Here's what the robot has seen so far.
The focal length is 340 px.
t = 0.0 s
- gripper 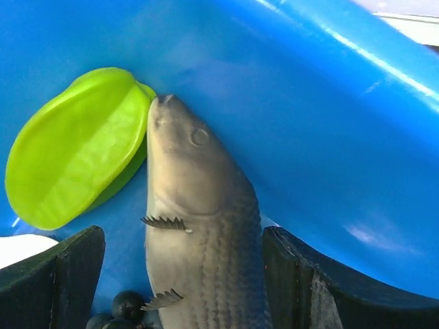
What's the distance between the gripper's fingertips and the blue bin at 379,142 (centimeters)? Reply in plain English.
Approximately 8.6 cm.
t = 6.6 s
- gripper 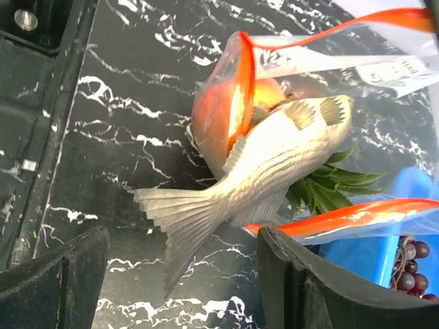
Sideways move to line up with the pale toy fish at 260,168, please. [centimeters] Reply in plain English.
Looks like 4.3 cm right.
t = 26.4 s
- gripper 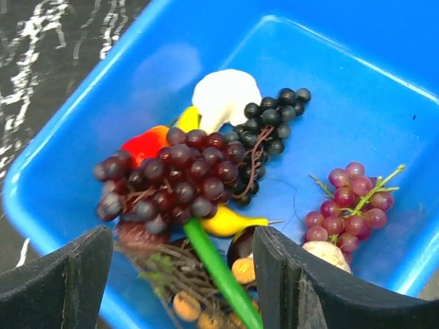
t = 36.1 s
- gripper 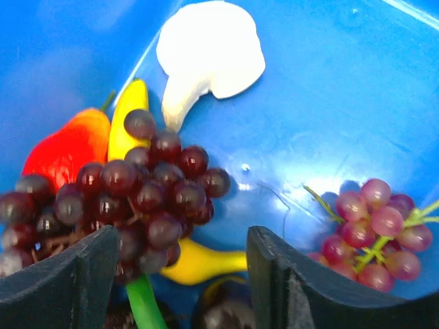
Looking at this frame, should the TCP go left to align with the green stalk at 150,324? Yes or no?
Yes
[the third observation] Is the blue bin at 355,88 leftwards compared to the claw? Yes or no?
No
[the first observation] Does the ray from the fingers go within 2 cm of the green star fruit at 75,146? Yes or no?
No
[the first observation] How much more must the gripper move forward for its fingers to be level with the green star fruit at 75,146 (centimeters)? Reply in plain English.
3.9 cm forward.
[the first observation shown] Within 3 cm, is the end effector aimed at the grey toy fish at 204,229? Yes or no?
Yes
